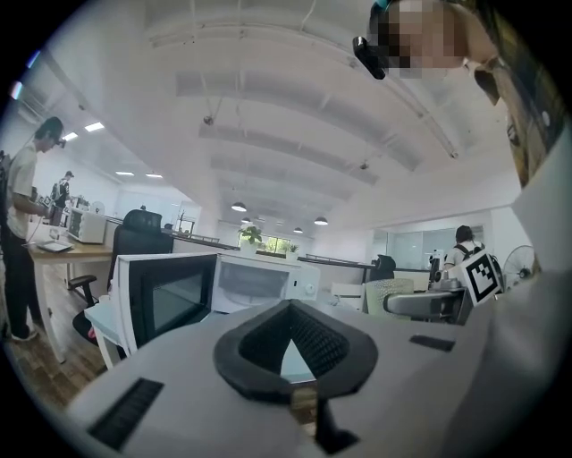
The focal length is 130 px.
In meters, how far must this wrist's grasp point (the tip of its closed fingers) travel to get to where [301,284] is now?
0.445

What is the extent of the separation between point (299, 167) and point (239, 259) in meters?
3.969

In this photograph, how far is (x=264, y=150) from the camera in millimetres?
3432

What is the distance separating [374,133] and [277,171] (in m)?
2.918

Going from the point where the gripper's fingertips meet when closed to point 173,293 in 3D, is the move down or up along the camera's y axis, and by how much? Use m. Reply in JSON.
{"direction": "down", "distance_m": 0.101}

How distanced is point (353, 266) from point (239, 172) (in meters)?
4.469

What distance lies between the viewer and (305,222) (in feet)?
20.292

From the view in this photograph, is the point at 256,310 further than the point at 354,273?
No

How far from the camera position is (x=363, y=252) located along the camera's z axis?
4426mm

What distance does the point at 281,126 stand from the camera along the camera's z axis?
2629 millimetres

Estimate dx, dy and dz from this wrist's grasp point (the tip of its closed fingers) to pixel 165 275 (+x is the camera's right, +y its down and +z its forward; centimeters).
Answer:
(-26.4, 4.1, 10.9)

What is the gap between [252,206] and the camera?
5.960 meters

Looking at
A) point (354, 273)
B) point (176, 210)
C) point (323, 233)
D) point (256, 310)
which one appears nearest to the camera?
point (256, 310)

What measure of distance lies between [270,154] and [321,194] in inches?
91.20

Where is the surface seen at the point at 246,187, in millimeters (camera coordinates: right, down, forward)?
(-1586, -1649, 4947)

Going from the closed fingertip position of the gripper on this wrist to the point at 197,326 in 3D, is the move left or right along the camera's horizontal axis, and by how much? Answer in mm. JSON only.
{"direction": "left", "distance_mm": 57}

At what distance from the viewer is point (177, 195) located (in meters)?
4.137

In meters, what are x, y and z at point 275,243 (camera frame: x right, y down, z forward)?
(-0.538, 0.628, 6.160)

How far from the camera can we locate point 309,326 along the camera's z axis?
0.078 meters

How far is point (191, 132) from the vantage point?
262.6cm

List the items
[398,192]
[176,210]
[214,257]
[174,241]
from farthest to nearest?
1. [176,210]
2. [398,192]
3. [174,241]
4. [214,257]

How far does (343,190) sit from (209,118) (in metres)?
4.308

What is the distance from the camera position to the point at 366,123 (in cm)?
200.8

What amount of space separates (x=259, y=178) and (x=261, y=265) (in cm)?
445.2

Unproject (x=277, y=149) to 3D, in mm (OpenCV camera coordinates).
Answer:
(-267, -2170, 3322)

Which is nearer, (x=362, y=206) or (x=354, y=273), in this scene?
(x=354, y=273)
